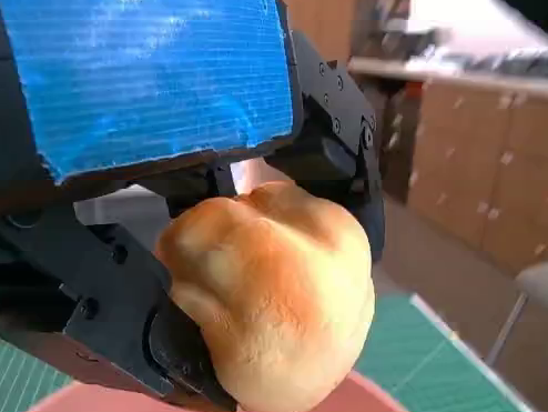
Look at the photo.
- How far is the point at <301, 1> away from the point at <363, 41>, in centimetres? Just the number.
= 52.3
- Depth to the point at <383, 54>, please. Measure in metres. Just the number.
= 3.039
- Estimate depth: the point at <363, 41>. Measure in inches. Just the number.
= 123.9
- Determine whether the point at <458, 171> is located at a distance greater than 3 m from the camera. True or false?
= false
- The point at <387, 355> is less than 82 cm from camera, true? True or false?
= true
